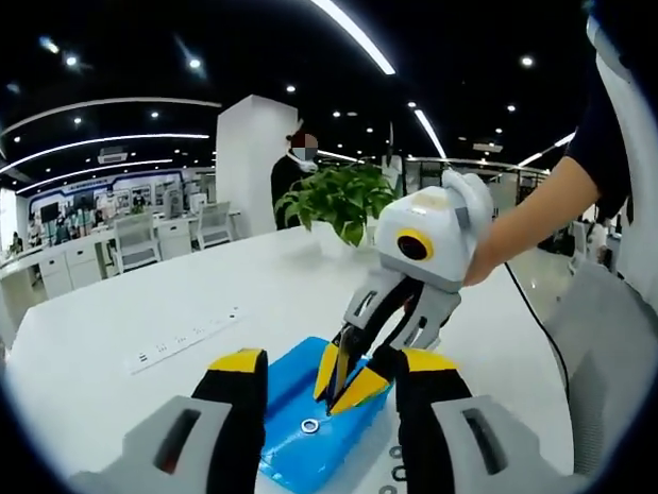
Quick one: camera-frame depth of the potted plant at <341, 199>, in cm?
66
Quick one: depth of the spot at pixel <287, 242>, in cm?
100
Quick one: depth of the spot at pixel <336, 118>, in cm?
414
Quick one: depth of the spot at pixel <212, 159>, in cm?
497
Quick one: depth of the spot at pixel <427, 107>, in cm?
341
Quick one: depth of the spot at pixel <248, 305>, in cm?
44
